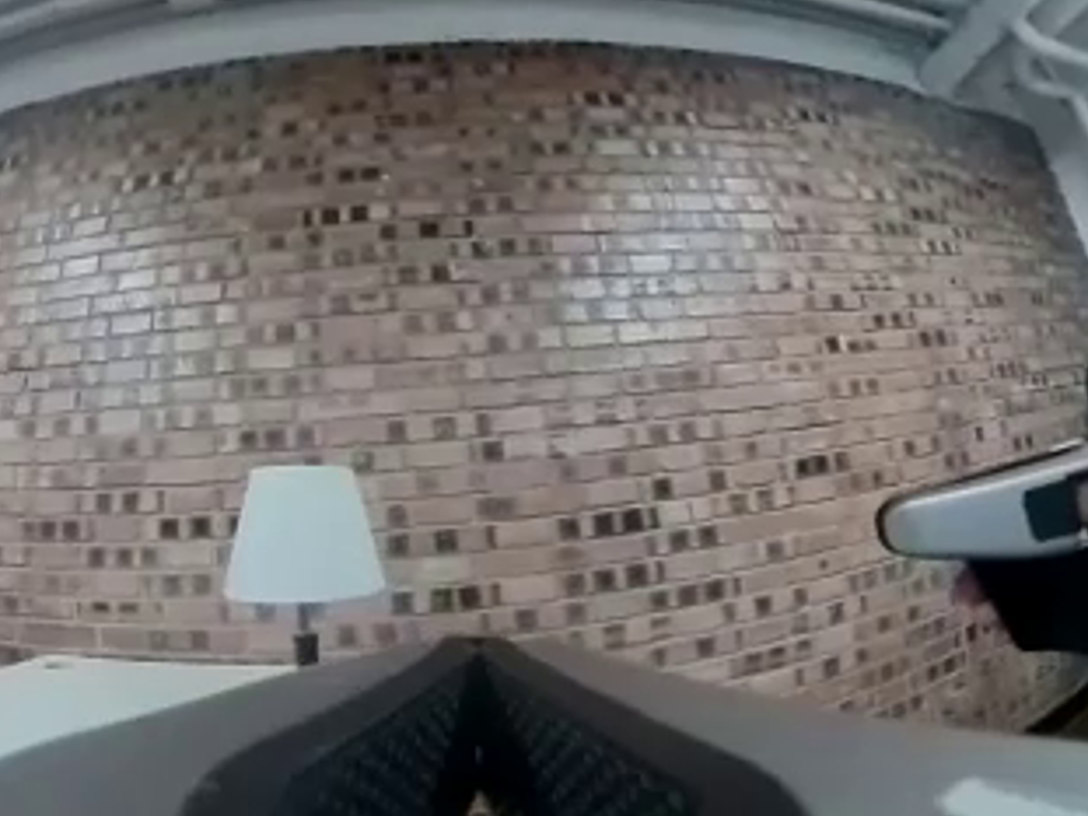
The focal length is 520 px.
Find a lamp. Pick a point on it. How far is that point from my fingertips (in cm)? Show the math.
Where the fingertips would meet: pixel (505, 621), depth ≈ 11.0 cm
Lamp: pixel (306, 548), depth ≈ 61.8 cm
Forward = object depth - fingertip depth = 61.8 - 11.0 = 50.8 cm
Right of the fingertips ≈ -20.9 cm
Down from the fingertips ≈ 15.5 cm
Total distance = sqrt(forward^2 + right^2 + down^2) = sqrt(50.8^2 + (-20.9)^2 + 15.5^2) = 57.1 cm
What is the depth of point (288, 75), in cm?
138.9
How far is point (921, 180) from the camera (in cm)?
145.9
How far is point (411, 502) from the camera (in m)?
1.10
